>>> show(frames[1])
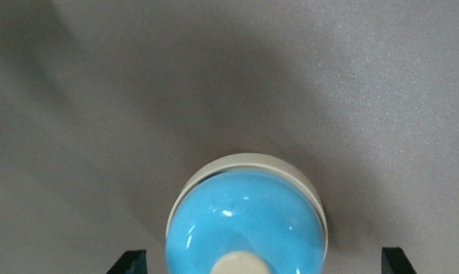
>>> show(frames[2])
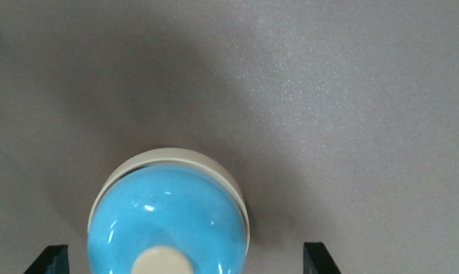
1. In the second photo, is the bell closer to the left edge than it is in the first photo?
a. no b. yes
b
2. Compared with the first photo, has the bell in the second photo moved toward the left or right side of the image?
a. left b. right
a
